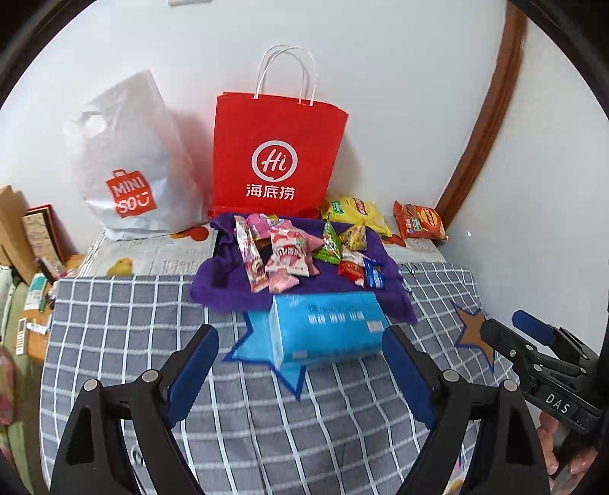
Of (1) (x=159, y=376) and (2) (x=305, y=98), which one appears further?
(2) (x=305, y=98)

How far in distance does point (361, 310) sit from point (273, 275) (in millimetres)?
143

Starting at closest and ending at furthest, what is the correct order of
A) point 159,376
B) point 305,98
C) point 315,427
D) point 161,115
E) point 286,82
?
point 159,376 → point 315,427 → point 161,115 → point 286,82 → point 305,98

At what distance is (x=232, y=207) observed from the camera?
45.2 cm

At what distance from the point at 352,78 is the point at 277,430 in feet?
2.039

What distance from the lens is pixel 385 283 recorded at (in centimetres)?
42.0

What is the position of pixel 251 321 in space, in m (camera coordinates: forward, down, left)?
(0.330, 0.083, 0.072)

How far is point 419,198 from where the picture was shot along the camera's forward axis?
65.5 cm

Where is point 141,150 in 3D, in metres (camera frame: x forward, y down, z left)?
(0.272, -0.178, 0.248)

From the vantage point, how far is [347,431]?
0.232m

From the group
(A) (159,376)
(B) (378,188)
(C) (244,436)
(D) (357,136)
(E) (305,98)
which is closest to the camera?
(A) (159,376)

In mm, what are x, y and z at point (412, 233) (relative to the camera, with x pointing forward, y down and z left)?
(598, -86, -311)

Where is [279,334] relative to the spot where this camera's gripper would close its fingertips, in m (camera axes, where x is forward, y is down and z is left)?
(0.140, 0.049, 0.024)

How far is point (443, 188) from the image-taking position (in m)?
0.635

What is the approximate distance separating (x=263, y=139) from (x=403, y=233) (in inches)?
17.34

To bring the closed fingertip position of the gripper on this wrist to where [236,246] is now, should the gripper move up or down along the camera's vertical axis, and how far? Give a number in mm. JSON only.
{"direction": "up", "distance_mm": 69}

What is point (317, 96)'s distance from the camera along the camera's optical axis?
39.7 centimetres

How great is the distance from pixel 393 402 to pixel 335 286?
21.8 centimetres

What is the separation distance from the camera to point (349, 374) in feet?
0.978

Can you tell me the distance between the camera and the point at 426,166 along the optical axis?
1.861ft

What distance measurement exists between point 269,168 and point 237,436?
0.424 meters

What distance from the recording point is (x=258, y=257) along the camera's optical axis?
0.368 m

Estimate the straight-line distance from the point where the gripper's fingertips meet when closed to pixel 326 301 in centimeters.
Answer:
18.5

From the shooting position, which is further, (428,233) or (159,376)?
(428,233)

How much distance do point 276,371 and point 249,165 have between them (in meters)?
0.345

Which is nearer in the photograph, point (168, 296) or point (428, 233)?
point (168, 296)

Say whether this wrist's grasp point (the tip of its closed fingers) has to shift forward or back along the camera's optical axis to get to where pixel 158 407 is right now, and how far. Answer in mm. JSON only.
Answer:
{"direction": "back", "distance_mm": 75}
